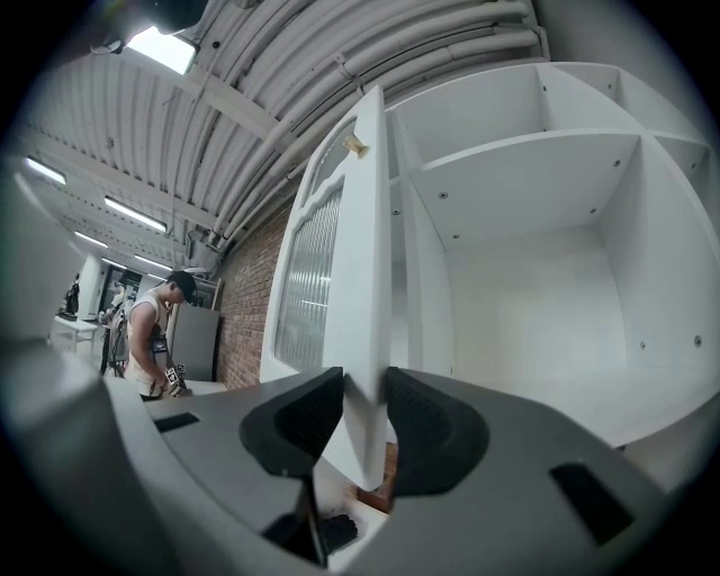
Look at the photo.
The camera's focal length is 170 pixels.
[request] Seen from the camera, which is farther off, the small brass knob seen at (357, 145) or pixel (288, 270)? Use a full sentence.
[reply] Out of the small brass knob seen at (357, 145) and pixel (288, 270), the one further from the camera is pixel (288, 270).
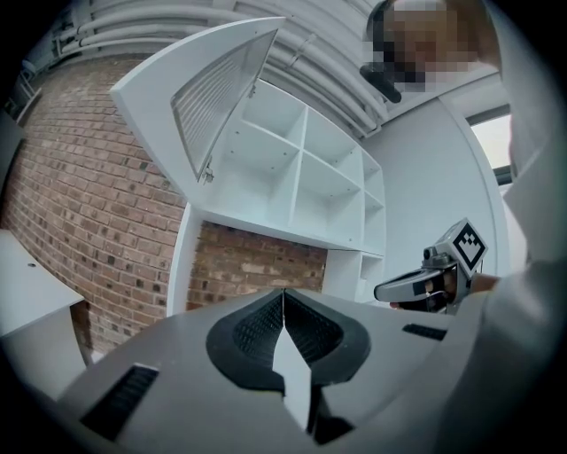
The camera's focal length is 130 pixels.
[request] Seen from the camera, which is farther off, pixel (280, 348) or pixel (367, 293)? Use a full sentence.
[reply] Out of pixel (280, 348) and pixel (367, 293), the one further from the camera is pixel (367, 293).
